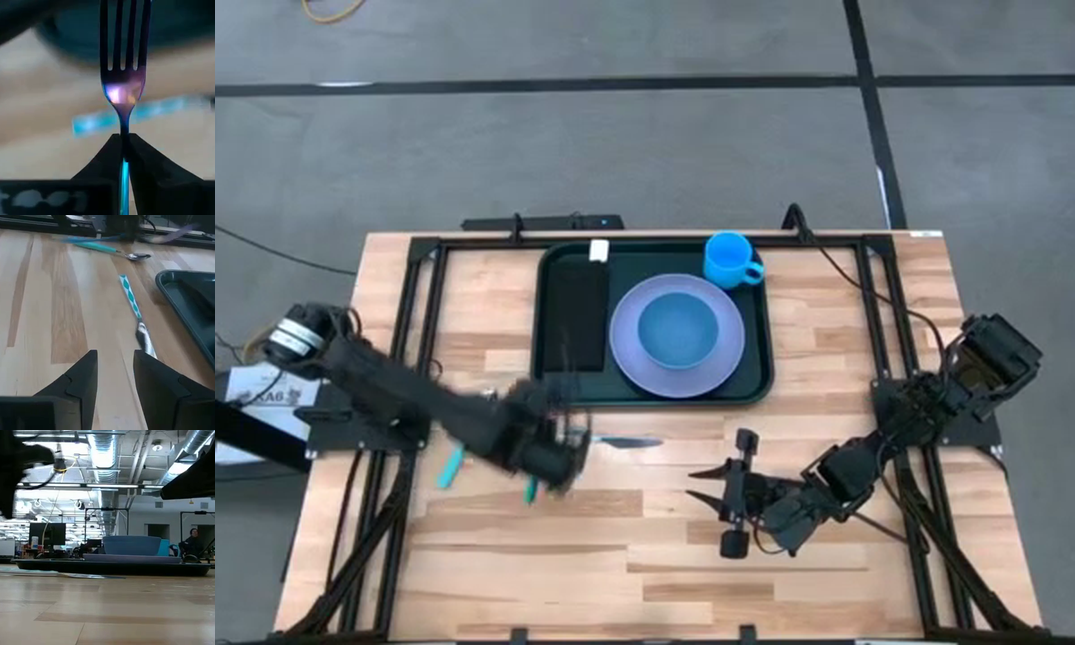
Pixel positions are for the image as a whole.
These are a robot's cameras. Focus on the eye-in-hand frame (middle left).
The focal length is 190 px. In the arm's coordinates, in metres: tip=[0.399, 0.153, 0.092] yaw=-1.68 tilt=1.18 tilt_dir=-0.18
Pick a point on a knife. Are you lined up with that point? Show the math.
Knife: pixel (136, 311)
Going straight down, the gripper lands at: (90, 424)
Error right in the image ≈ 0.069 m
Error up in the image ≈ 0.175 m
Image right, in the arm's axes = (cos(yaw), sin(yaw)) = (cos(-1.68), sin(-1.68)) = (-0.109, -0.994)
Image up, in the arm's axes = (-sin(yaw), cos(yaw)) = (0.994, -0.109)
Move = error right × image right + error up × image up = 0.069 × (-0.109, -0.994) + 0.175 × (0.994, -0.109) = (0.166, -0.088) m
New position = tip + move = (0.399, 0.153) + (0.166, -0.088) = (0.565, 0.065) m
Distance to move = √(0.166² + (-0.088)²) = 0.188 m
Lined up (within 0.02 m)? 0.188 ≥ 0.02, so no
